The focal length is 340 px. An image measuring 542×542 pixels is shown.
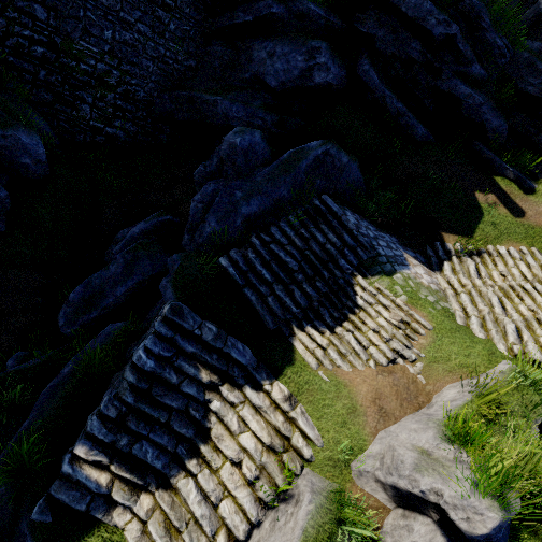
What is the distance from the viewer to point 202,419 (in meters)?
6.59

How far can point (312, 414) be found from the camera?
7064mm

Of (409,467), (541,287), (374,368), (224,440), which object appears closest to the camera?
(409,467)

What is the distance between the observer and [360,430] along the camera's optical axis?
6.82 meters

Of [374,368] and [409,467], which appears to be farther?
[374,368]

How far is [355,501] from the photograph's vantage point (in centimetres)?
587

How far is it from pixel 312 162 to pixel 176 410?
7572 millimetres

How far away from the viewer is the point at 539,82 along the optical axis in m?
12.3

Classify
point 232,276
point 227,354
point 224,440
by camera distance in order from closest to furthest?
1. point 224,440
2. point 227,354
3. point 232,276

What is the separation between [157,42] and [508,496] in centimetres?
1506

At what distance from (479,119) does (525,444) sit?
35.7ft

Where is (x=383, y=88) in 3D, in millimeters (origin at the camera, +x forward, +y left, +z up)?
(12333, -3920, 6471)

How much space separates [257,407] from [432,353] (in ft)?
13.4

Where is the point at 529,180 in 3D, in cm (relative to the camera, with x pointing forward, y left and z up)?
(1296, -910, 326)

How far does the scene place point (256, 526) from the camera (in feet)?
20.1

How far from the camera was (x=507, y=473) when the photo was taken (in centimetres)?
561

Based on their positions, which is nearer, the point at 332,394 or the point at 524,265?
the point at 332,394

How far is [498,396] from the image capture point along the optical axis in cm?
700

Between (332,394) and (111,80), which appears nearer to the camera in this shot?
(332,394)

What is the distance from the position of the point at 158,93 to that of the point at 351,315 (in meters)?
11.2

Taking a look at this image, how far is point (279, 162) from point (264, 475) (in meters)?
7.84

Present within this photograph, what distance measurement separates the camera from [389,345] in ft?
26.9

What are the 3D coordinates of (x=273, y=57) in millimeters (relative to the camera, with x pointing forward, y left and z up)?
(11480, -52, 7271)
